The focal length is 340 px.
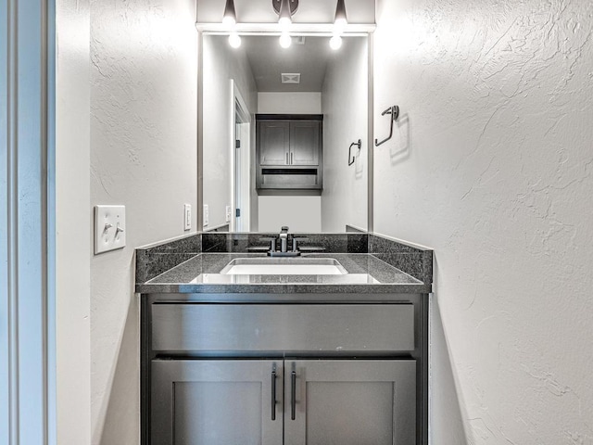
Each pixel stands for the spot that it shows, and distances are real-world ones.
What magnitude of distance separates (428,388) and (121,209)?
0.93 metres

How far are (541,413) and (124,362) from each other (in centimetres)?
88

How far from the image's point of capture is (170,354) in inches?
37.4

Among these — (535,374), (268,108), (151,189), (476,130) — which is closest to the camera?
(535,374)

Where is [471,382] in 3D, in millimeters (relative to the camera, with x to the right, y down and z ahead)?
(377, 345, 742)

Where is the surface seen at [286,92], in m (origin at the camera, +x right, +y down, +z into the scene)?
(-0.05, -0.61, 1.62)

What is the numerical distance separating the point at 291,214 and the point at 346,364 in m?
0.81

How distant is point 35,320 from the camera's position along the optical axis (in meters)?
0.60

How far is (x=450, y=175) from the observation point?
2.69 feet

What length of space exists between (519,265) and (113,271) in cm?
84

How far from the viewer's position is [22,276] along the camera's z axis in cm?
60

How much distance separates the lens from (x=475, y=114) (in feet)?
2.31

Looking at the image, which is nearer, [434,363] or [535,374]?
[535,374]

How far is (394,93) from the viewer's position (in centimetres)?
129

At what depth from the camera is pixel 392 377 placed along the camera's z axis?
0.95 metres

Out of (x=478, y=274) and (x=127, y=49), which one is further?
(x=127, y=49)

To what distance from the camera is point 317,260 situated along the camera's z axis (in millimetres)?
1482

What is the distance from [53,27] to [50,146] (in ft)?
0.69

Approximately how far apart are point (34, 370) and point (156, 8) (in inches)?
40.2

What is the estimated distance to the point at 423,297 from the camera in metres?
0.97

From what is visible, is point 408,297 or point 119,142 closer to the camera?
point 119,142

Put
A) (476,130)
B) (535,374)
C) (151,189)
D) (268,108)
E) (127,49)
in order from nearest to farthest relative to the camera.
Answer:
(535,374) < (476,130) < (127,49) < (151,189) < (268,108)

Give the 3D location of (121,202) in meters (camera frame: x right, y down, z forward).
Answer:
(-0.42, -0.05, 0.83)
